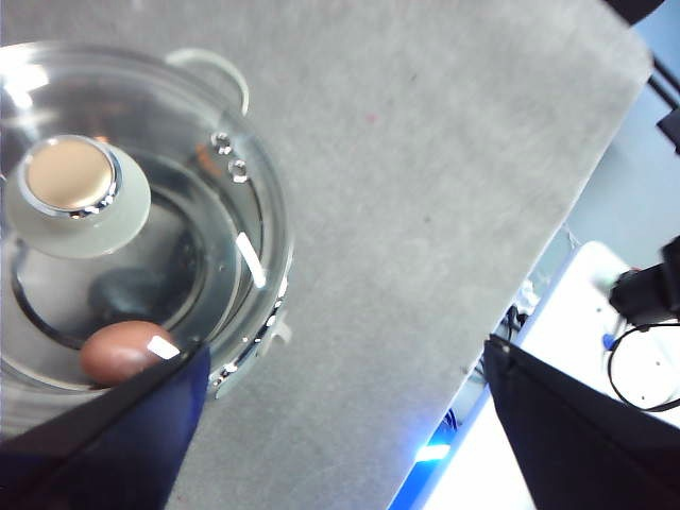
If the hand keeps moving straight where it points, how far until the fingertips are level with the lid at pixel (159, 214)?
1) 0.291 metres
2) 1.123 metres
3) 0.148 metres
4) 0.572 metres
1)
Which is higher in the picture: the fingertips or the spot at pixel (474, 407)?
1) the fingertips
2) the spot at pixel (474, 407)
1)
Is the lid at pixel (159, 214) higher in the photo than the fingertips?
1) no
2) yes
2)
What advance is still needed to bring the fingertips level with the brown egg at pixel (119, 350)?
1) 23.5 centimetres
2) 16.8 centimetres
2)
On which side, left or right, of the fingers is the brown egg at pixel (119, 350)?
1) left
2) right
1)
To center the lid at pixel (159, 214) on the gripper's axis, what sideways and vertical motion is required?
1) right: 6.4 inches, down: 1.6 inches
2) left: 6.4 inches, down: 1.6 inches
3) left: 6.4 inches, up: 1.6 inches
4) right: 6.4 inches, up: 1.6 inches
2)
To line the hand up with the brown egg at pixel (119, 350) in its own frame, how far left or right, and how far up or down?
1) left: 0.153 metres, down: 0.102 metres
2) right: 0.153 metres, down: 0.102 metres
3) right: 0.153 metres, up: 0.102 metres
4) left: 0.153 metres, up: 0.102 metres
1)
